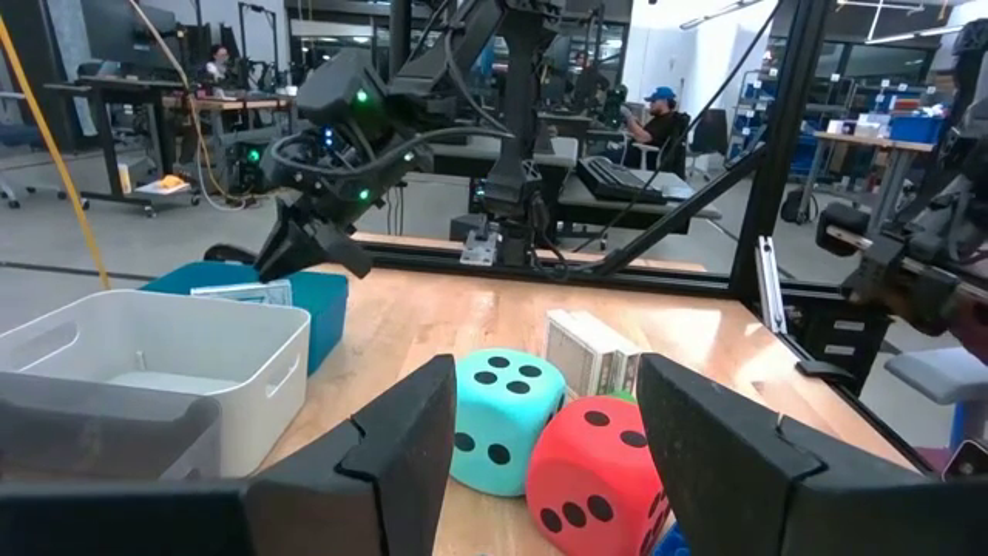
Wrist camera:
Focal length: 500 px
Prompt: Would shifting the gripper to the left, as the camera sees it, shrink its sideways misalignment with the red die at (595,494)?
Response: no

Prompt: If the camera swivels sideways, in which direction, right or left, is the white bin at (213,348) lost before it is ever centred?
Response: right

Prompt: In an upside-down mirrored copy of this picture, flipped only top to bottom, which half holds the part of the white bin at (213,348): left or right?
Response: left

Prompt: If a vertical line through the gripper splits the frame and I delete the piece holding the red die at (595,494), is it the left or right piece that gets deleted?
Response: right

